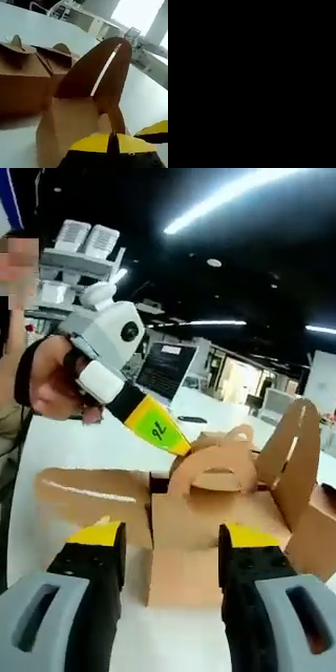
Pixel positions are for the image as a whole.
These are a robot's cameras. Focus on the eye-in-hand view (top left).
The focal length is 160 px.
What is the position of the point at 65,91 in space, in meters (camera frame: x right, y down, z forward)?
(-0.019, 0.008, 0.167)

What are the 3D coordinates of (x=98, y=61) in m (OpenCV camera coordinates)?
(0.014, -0.022, 0.163)

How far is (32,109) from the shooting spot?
26.1cm

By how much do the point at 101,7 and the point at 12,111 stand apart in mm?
5678

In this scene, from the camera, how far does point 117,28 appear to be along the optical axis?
4.598 meters

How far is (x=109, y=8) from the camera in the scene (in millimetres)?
5037

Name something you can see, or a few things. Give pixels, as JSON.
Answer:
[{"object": "box", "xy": [65, 128]}]

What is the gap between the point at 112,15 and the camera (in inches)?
197.83

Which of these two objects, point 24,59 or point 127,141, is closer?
point 127,141

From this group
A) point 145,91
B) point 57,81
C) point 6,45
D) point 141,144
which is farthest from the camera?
point 145,91

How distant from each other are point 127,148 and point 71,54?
24.2 centimetres

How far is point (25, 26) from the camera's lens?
661 mm

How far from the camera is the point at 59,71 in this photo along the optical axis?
27.2 centimetres

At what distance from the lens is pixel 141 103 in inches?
20.39

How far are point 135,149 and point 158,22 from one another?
15.926 feet

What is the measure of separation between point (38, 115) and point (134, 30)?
15.579 feet

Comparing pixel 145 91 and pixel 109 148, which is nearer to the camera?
pixel 109 148

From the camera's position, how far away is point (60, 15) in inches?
147.73
